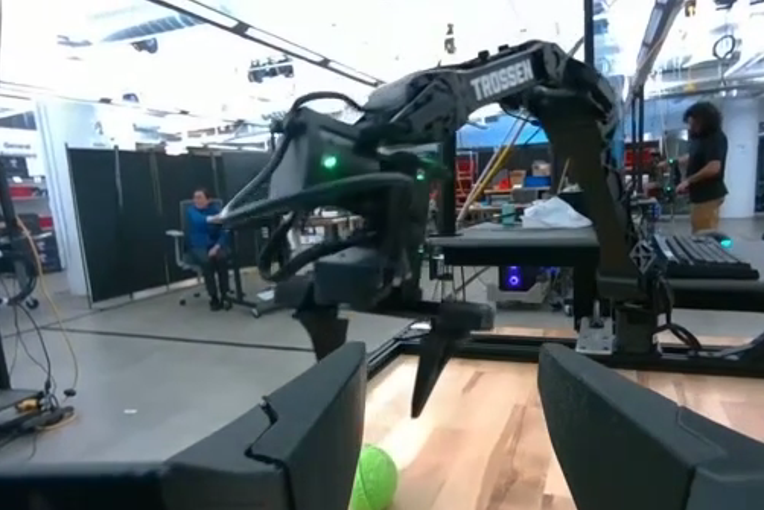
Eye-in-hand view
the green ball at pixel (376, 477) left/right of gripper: Left.
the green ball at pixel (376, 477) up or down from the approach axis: Down.
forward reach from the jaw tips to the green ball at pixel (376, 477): 9.3 inches.
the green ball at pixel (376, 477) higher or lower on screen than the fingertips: Lower.
